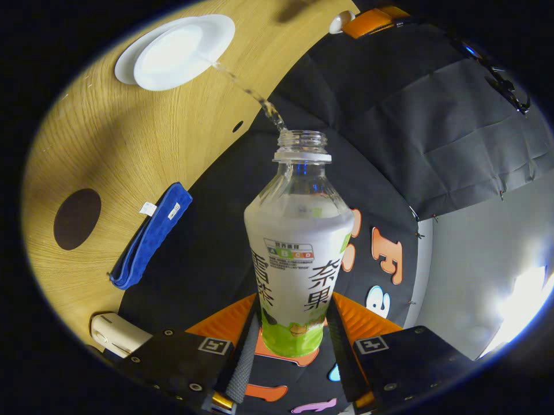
> Estimate how far the spot at pixel [390, 289] lies from the spot at pixel [376, 191] in the physical scene.
23.0 in.
> What's the straight distance from the spot at pixel [286, 237] over to the spot at pixel [182, 245]?
18.4 in.
> Which of the spot at pixel [390, 289] or the spot at pixel [322, 162] is the shorter distance from the camera?
The spot at pixel [322, 162].
> what is distance of the spot at pixel [182, 245] to the camera
17.6 in.
> Could you check which is nearer to the camera, the spot at pixel [286, 237] or the spot at pixel [246, 166]?
The spot at pixel [286, 237].
> Farther one, the spot at pixel [308, 150] or the spot at pixel [376, 191]?
The spot at pixel [376, 191].
